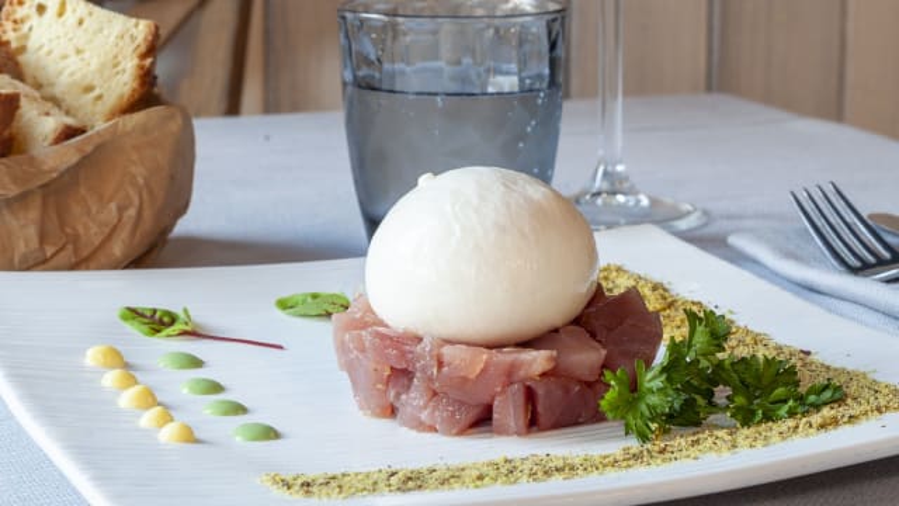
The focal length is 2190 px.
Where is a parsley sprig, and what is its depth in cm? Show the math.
Location: (701, 383)
Edge pixels: (603, 397), (839, 385)
Apparent span = sqrt((839 - 603)^2 + (397 - 385)^2) = 236 px
True span ≈ 6.7 cm
Depth = focal length * true span / apparent span = 2190 * 6.7 / 236 = 62.2 cm
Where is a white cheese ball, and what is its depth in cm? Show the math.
Location: (481, 257)
Edge pixels: (365, 263), (596, 255)
Apparent span = sqrt((596 - 365)^2 + (263 - 255)^2) = 231 px
True span ≈ 6.8 cm
Depth = focal length * true span / apparent span = 2190 * 6.8 / 231 = 64.5 cm
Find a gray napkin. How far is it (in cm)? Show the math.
Location: (822, 277)
Edge pixels: (733, 234), (898, 319)
Apparent span = sqrt((898 - 733)^2 + (319 - 234)^2) = 186 px
True span ≈ 6.5 cm
Depth = focal length * true span / apparent span = 2190 * 6.5 / 186 = 76.5 cm
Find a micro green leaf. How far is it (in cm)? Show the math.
Location: (173, 325)
Edge pixels: (118, 314), (283, 349)
Apparent span = sqrt((283 - 118)^2 + (349 - 314)^2) = 169 px
True span ≈ 5.5 cm
Depth = focal length * true span / apparent span = 2190 * 5.5 / 169 = 71.3 cm
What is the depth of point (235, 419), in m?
0.631
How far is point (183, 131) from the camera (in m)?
0.802
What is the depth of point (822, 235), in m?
0.814
